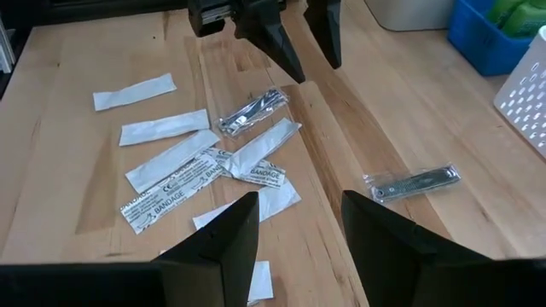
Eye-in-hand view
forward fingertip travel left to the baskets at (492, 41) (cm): 25.1
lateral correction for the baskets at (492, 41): right
